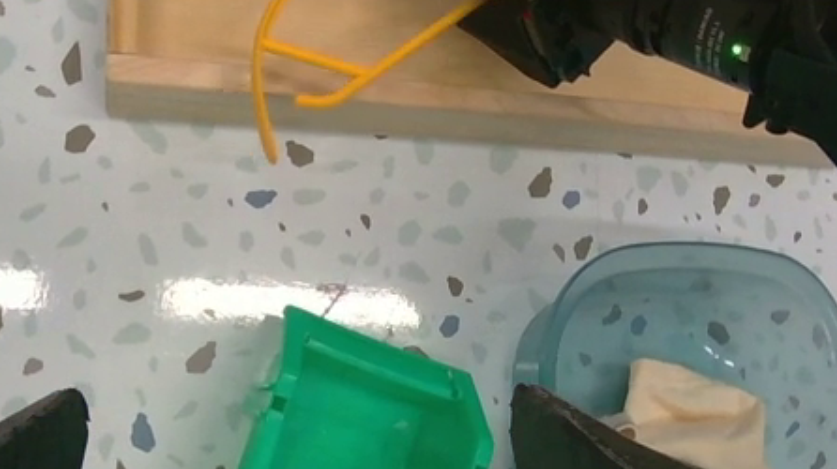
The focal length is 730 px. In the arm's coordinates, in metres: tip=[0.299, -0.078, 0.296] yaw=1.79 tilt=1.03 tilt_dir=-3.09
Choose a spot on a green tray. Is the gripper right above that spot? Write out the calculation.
Green tray: at (368, 417)
Where the gripper would land: (183, 398)
Error right in the image: about 0.110 m
Error up in the image: about -0.011 m
Image right, in the arm's axes = (cos(yaw), sin(yaw)) = (cos(1.79), sin(1.79)) = (-0.217, 0.976)
Image up, in the arm's axes = (-sin(yaw), cos(yaw)) = (-0.976, -0.217)
Move = error right * image right + error up * image up = 0.110 * (-0.217, 0.976) + (-0.011) * (-0.976, -0.217) = (-0.013, 0.110) m
New position = tip + move = (0.299, -0.078) + (-0.013, 0.110) = (0.286, 0.032) m
Distance to move = sqrt((-0.013)^2 + 0.110^2) = 0.111 m
Lined up (within 0.02 m)? 0.111 >= 0.02, so no
